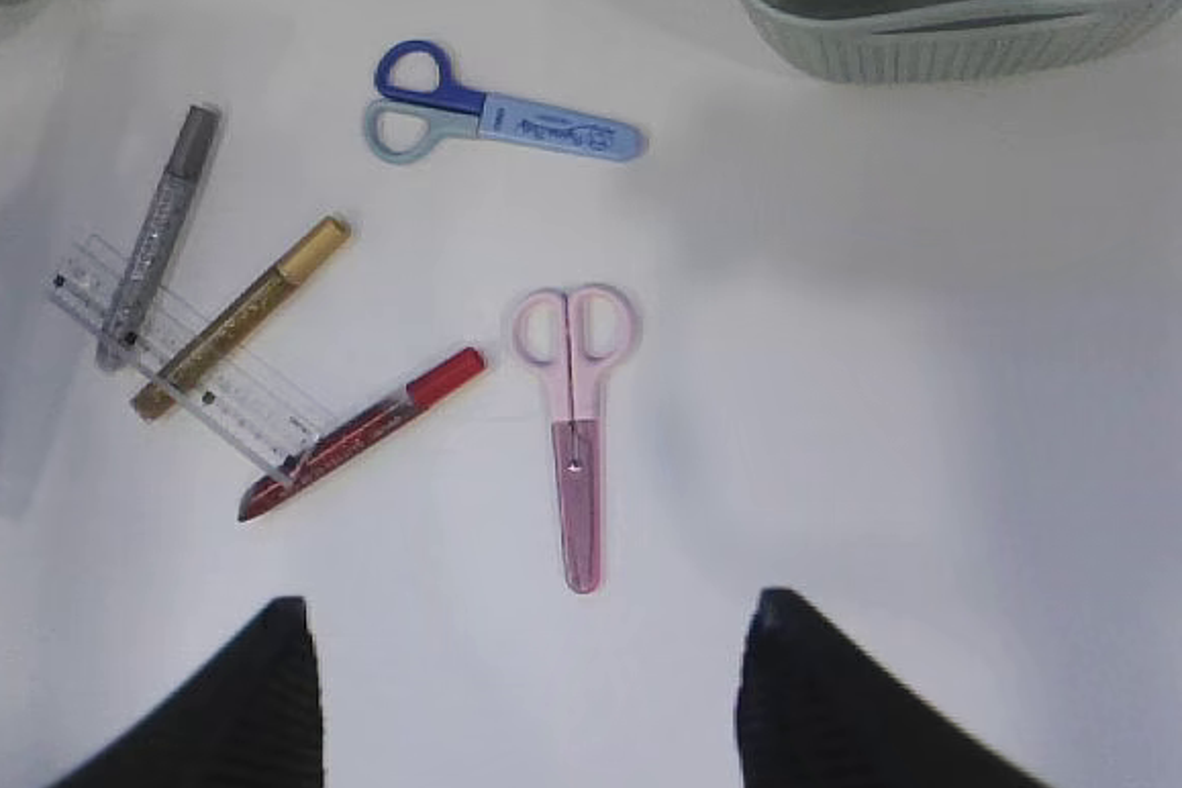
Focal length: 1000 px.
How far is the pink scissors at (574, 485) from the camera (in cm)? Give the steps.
Real span ≈ 12.2 cm
Edge pixels: (574, 290), (574, 591)
Span in pixels = 591 − 290 = 301 px
Distance from the camera = focal length × real span ÷ span in pixels = 1000 × 12.2 ÷ 301 = 40.5 cm
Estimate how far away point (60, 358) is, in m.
0.494
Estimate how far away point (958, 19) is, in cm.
29.2
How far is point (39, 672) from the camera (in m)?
0.492
